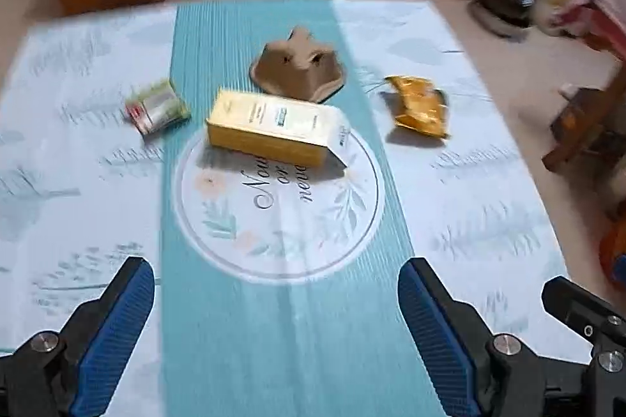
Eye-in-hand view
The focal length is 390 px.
Query: To pick up the small green-and-red wrapper, how wide is it across?
Result: 0.061 m wide.
Query: How long would a straight line from the yellow carton @ x=276, y=128 to the small green-and-red wrapper @ x=156, y=107 be?
Result: Straight line: 0.140 m.
Query: Work out whether the crumpled gold packet or the teal runner is the more distant one.
Result: The crumpled gold packet is the more distant one.
